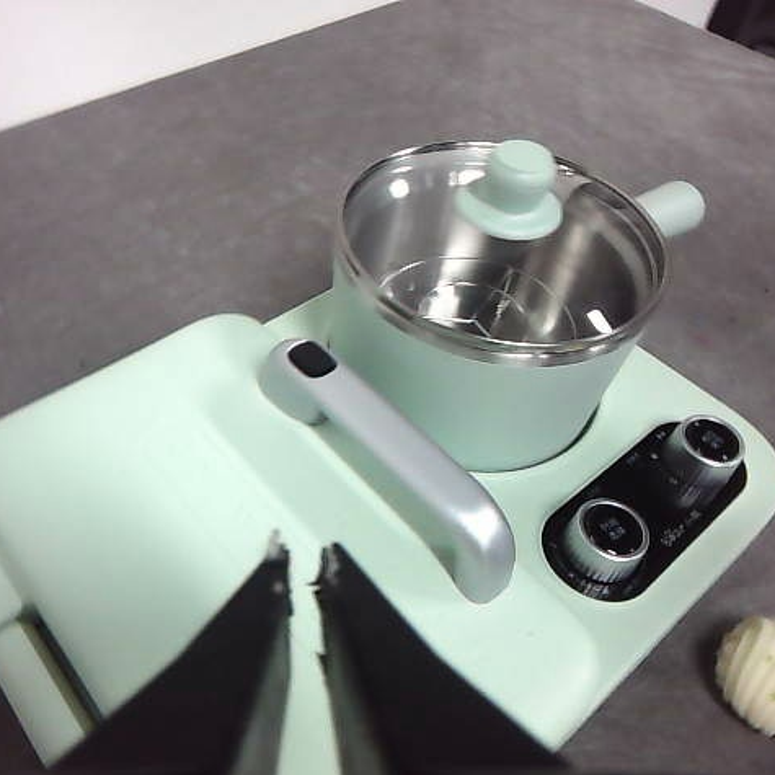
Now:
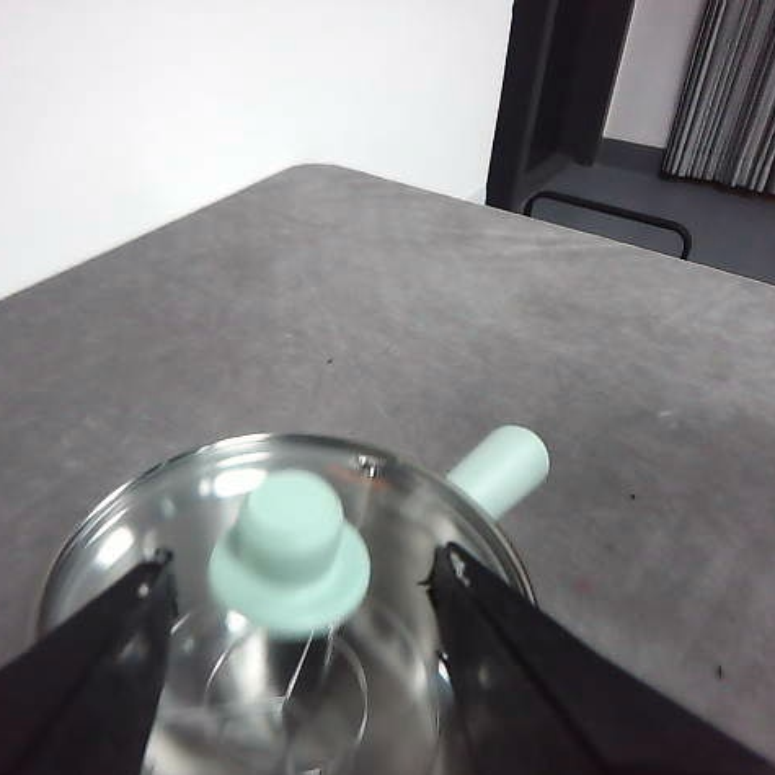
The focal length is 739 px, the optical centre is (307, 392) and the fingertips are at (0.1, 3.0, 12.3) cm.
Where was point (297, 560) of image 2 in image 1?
[520, 187]
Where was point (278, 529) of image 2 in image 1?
[511, 166]
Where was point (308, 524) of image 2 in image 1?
[531, 167]
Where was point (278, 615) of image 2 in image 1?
[497, 227]
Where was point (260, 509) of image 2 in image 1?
[502, 154]
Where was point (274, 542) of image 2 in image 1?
[508, 173]
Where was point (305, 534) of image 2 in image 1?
[529, 172]
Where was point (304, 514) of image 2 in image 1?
[530, 161]
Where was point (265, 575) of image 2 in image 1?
[492, 203]
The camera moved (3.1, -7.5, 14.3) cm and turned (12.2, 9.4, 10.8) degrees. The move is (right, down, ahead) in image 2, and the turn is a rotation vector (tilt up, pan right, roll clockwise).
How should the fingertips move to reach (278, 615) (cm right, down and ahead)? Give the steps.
Match in image 1: (497, 227)
Lens distortion: small
With the camera's turn undone = (497, 227) rotated by (-12.2, -9.4, -10.8) degrees = (351, 369)
Parallax in y = 369 - 615 = -246 px
Pixels from centre = 369 - 392 = -23 px
Depth = (focal length * move down - pixels from centre * move ahead) / parallax = (739 * (-7.5) - (-23) * 14.3) / (-246) = (-5542.5 - (-328.9)) / (-246) = -5213.6 / (-246) = 21.2 cm
Right of the camera = (x - centre x) * depth / focal length = (278 - 307) * 21.2 / 739 = -0.8 cm
Down from the camera = (y - centre y) * depth / focal length = (615 - 392) * 21.2 / 739 = 6.4 cm
Offset = (right, down, depth) - fingertips = (-0.8, 6.4, 21.2) - (0.1, 3.0, 12.3) = (-0.9, 3.4, 8.9) cm
Between the fingers? no
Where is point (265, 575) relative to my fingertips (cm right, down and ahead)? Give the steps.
Match in image 1: (492, 203)
Lens distortion: small
With the camera's turn undone = (492, 203) rotated by (-12.2, -9.4, -10.8) degrees = (342, 348)
Parallax in y = 348 - 575 = -227 px
Pixels from centre = 348 - 392 = -44 px
Depth = (focal length * move down - pixels from centre * move ahead) / parallax = (739 * (-7.5) - (-44) * 14.3) / (-227) = (-5542.5 - (-629.2)) / (-227) = -4913.3 / (-227) = 21.6 cm
Right of the camera = (x - centre x) * depth / focal length = (265 - 307) * 21.6 / 739 = -1.2 cm
Down from the camera = (y - centre y) * depth / focal length = (575 - 392) * 21.6 / 739 = 5.3 cm
Offset = (right, down, depth) - fingertips = (-1.2, 5.3, 21.6) - (0.1, 3.0, 12.3) = (-1.3, 2.3, 9.3) cm
Between the fingers? no
